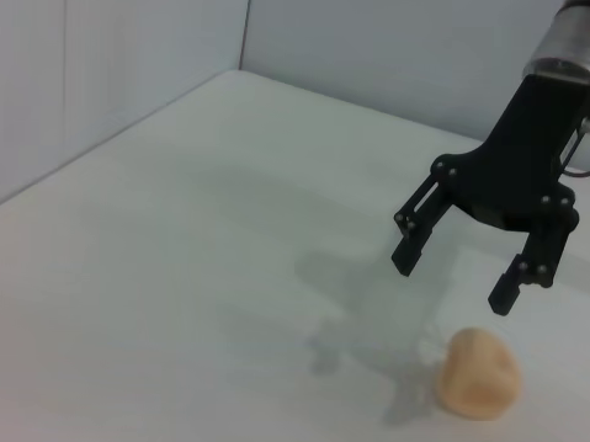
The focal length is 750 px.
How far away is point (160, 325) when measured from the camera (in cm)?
52.3

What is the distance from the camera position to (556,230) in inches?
17.36

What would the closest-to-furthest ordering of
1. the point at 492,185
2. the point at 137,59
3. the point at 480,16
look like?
the point at 492,185
the point at 137,59
the point at 480,16

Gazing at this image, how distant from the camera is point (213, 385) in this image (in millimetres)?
483

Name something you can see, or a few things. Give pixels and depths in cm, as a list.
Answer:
- pastry (479, 372): 49.3 cm

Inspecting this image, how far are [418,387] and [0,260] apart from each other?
0.315 metres

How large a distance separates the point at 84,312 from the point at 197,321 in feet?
0.258

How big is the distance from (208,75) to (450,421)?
560mm

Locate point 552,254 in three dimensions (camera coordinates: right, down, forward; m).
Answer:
(0.150, 0.020, 0.442)

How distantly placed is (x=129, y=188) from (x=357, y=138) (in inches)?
12.02

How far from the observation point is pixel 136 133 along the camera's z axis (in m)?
0.778

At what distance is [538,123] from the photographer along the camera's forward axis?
467 millimetres

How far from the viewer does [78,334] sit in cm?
49.9

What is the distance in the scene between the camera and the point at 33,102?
0.599 meters

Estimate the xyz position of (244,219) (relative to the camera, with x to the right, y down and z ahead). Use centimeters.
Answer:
(-4.5, -0.1, 67.0)

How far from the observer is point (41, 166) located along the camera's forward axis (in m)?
0.642

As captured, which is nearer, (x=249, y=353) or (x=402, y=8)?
(x=249, y=353)
